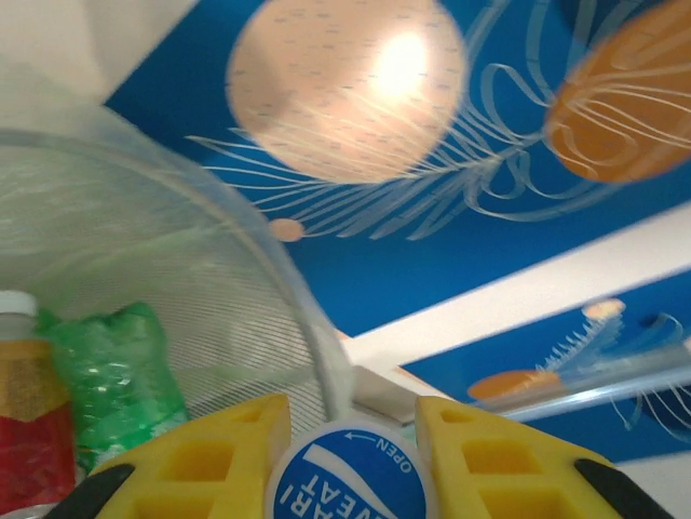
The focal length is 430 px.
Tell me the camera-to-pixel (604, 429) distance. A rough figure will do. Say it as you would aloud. twenty-eight inches
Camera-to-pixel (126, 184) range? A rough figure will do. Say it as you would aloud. nine inches
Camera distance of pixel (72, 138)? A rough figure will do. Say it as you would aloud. eight inches
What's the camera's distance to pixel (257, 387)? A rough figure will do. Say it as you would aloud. eleven inches
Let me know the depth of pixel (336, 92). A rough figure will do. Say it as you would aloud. twelve inches
